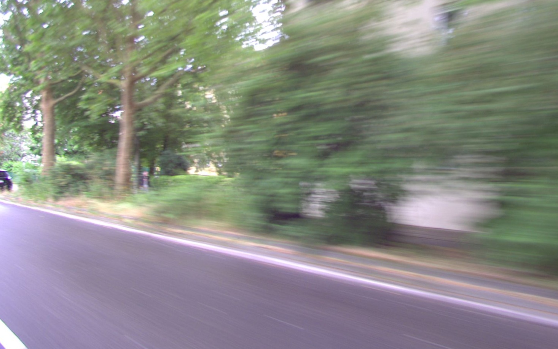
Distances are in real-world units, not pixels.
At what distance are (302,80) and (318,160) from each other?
124 cm

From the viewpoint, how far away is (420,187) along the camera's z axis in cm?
455

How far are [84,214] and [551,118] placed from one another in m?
12.2

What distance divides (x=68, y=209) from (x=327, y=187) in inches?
433

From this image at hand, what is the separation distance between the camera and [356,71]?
4.60m

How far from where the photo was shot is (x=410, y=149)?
4804 mm

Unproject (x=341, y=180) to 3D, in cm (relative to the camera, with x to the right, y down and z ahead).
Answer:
(84, 8, 505)

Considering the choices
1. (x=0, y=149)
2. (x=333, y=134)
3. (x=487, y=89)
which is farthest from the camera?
(x=0, y=149)

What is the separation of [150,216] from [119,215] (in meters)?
2.03

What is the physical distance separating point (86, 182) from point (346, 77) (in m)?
12.7

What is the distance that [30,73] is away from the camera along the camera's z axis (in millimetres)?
20649

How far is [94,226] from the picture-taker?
33.6ft

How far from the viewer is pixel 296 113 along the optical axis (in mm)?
5640

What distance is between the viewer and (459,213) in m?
10.4

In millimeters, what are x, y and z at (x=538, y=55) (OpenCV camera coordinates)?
(2704, -1201, 3825)

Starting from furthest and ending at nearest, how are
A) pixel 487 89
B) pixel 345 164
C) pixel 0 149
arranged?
1. pixel 0 149
2. pixel 345 164
3. pixel 487 89

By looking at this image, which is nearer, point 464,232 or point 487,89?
point 487,89

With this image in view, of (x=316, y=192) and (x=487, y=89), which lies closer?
(x=487, y=89)

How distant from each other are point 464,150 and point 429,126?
1.51 feet

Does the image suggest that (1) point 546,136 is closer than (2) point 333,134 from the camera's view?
Yes

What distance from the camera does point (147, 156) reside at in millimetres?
23980

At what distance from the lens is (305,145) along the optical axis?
5.65 m

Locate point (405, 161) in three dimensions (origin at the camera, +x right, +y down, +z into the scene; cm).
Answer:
(165, -17, 488)
